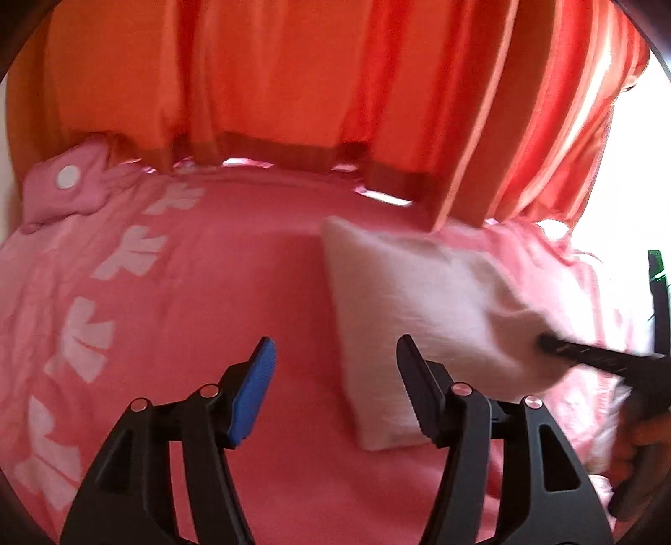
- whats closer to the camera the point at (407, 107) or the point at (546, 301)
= point at (407, 107)
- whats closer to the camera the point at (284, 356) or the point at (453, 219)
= point at (284, 356)
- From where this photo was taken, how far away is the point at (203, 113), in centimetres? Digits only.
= 33.1
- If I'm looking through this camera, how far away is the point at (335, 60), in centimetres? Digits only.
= 29.8
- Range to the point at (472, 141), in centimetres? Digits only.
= 32.3
